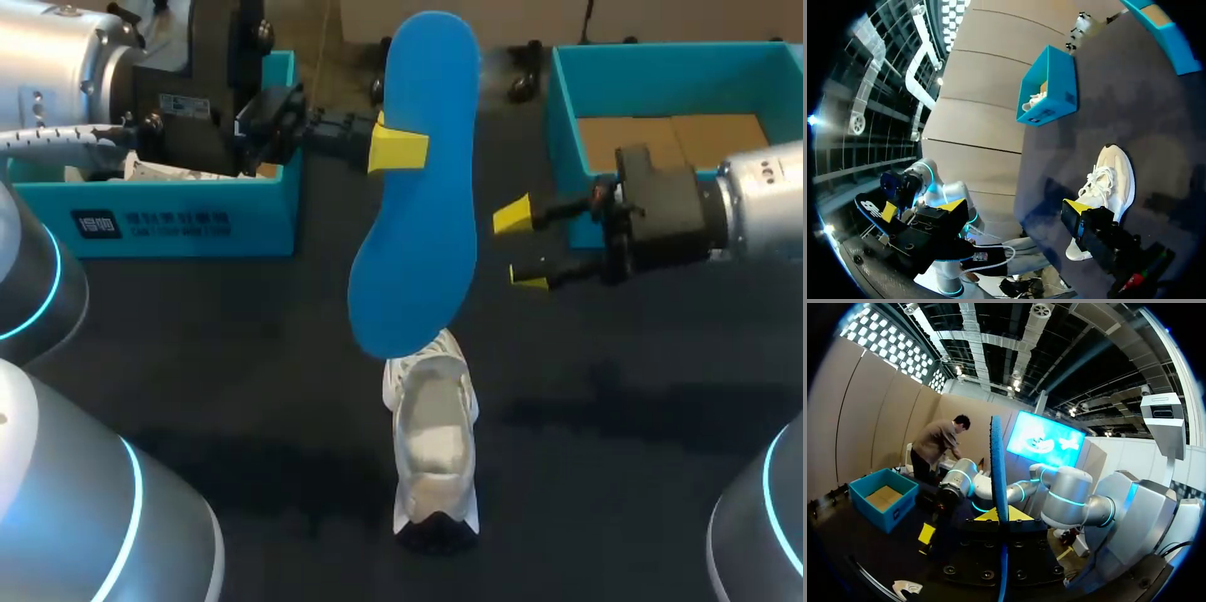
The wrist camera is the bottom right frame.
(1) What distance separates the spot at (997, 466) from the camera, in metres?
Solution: Approx. 0.081 m.
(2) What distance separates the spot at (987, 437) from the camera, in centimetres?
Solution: Approx. 231.4 cm.
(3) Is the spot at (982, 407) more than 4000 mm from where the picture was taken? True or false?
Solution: False.
